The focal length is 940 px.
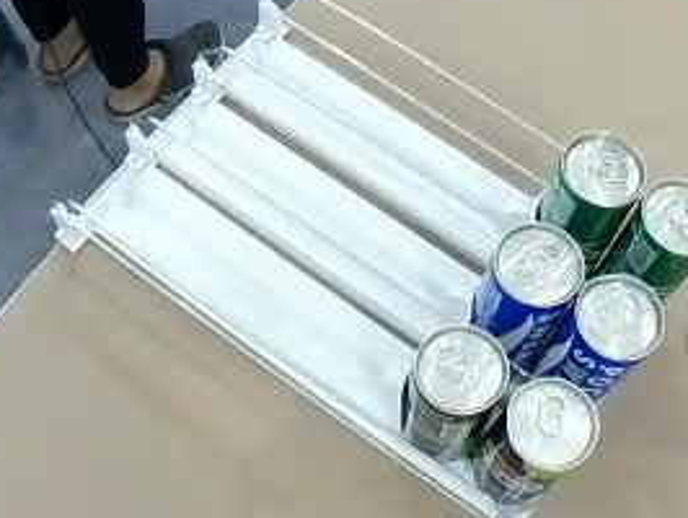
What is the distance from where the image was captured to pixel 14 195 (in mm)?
1673

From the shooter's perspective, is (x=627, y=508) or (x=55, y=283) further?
(x=55, y=283)

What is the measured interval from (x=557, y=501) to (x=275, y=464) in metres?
0.19

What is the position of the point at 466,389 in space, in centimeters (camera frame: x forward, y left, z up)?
(49.0, -6.5, -6.9)

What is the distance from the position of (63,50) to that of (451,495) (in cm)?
139.0

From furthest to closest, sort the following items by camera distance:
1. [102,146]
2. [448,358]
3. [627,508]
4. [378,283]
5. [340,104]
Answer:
[102,146]
[340,104]
[378,283]
[627,508]
[448,358]

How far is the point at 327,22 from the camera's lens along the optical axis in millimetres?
744

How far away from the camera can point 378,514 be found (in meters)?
0.58

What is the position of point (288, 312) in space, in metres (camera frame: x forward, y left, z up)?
(0.631, 0.038, -0.035)

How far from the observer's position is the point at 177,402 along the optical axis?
611mm

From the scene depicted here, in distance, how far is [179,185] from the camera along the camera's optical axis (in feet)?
2.21

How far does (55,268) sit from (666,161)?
0.47 metres

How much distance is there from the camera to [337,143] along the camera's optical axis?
0.69 metres

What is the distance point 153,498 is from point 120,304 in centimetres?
13.8

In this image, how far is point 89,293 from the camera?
0.64 meters

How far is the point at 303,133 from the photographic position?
68.9cm

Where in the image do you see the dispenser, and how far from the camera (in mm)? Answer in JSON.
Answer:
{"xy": [296, 187], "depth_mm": 671}

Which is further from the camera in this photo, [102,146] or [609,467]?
[102,146]
